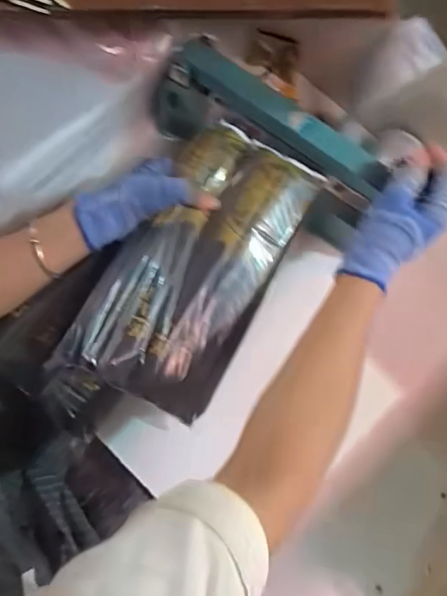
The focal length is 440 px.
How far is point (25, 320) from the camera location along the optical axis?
0.443 m

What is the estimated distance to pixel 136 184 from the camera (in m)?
0.410

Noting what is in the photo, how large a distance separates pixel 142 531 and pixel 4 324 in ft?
0.987

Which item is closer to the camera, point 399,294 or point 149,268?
point 149,268

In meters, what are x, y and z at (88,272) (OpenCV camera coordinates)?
(-0.137, -0.025, 0.444)

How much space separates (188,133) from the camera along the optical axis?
479 mm

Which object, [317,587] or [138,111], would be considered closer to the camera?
[317,587]

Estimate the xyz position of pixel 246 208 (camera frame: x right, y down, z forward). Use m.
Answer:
(0.022, -0.086, 0.421)

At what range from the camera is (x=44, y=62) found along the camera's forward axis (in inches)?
18.85

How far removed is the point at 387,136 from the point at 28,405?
1.691ft

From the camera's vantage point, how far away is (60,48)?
473mm

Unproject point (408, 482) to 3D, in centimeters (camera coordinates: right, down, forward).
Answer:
(20.6, 20.6, 48.8)

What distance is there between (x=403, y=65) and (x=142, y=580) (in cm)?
46.9

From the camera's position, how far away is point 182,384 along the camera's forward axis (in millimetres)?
409

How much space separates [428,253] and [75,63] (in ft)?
1.574

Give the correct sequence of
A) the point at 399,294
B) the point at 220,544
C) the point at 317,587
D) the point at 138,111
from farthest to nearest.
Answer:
the point at 399,294, the point at 138,111, the point at 317,587, the point at 220,544

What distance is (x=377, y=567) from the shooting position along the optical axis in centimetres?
47.1

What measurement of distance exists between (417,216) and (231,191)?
0.169 m

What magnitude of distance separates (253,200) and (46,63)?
28.1 cm

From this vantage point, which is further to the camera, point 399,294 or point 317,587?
point 399,294

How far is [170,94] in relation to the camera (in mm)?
485

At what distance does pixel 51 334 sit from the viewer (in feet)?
1.441

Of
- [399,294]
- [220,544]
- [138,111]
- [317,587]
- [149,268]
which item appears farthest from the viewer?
[399,294]
